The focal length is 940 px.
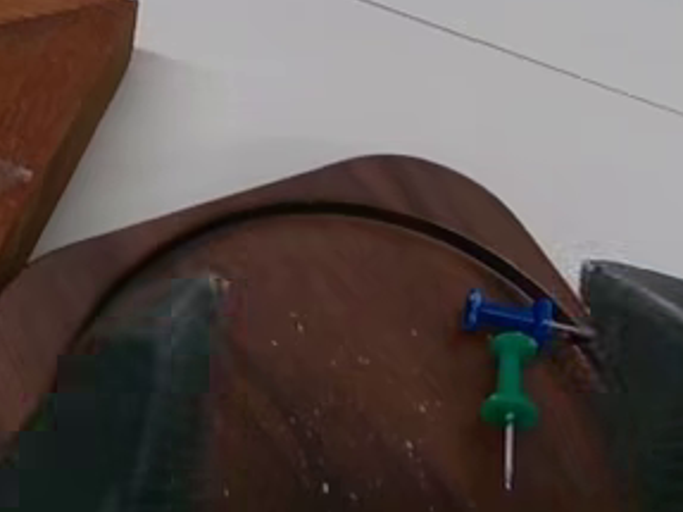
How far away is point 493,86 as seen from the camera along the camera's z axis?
0.207 meters

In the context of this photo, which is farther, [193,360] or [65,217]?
[65,217]

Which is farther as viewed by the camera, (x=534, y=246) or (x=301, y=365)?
(x=534, y=246)

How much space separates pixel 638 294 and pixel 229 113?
0.339ft

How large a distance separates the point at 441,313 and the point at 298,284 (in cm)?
2.4

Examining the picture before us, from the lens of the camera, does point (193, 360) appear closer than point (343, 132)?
Yes

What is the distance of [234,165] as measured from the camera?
17.1 cm

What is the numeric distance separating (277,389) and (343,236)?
0.030 metres

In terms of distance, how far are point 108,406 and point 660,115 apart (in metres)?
0.171

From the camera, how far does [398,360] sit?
0.478 ft

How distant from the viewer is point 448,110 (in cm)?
19.8

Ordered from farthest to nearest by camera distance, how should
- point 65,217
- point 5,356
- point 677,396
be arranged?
point 65,217 → point 5,356 → point 677,396

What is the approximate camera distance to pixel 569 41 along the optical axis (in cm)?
22.2

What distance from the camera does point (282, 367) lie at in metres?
0.139

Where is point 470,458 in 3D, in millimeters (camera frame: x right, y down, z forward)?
(19, 30, 141)

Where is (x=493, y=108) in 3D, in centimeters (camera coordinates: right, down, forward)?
(3.3, -3.2, 20.2)

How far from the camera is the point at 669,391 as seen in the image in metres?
0.084

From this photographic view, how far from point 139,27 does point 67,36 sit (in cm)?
3.1

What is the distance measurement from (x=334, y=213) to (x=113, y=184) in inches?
1.51

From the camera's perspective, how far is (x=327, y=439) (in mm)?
136

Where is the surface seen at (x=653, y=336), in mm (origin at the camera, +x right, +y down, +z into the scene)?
(29, 7, 88)

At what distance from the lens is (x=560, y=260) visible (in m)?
0.182

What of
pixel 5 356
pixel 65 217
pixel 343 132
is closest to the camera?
pixel 5 356
